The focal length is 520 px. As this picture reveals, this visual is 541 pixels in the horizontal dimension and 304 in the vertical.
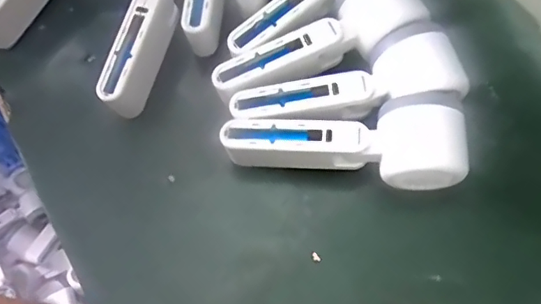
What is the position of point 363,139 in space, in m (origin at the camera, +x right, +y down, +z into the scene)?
(0.063, -0.009, 0.353)

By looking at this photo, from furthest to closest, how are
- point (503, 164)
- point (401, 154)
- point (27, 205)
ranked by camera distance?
point (27, 205)
point (503, 164)
point (401, 154)

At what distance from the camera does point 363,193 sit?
0.380 meters

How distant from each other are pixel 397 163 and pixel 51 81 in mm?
284

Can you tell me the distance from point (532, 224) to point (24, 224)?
0.816 m

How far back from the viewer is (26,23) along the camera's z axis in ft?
1.455

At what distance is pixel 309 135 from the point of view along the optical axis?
36.0cm

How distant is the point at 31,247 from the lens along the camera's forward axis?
88.3 centimetres

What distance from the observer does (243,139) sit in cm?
36.4

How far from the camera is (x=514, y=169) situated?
1.255 ft

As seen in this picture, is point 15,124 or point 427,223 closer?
point 427,223

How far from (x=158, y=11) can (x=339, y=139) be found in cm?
17.2

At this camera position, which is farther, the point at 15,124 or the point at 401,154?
the point at 15,124

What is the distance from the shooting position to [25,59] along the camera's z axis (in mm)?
439

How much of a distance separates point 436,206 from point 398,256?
0.046m

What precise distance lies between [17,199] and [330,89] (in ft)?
2.437

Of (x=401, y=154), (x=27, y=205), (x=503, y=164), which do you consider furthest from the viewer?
(x=27, y=205)

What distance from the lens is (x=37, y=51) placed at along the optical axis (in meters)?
0.439

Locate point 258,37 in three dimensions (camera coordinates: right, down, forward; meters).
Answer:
(-0.009, -0.086, 0.389)

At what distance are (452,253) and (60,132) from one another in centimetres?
31.1

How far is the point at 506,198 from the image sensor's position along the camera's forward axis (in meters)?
0.378

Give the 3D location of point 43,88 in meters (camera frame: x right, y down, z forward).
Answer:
(-0.186, -0.052, 0.426)
